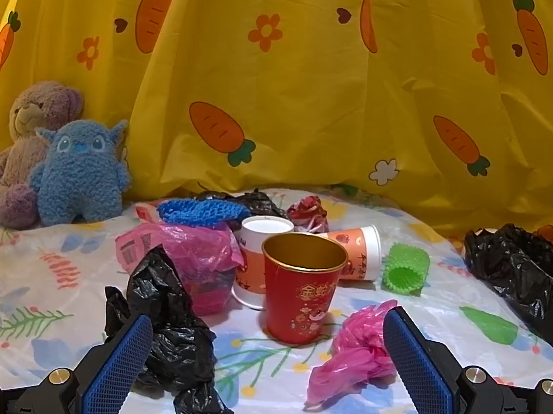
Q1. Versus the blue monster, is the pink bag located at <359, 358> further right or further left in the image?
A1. right

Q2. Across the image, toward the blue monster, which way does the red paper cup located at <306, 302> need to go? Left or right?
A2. left

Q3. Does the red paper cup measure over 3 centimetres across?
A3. yep

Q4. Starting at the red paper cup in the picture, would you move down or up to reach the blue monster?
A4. up

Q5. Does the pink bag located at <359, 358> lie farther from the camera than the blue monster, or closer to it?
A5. closer

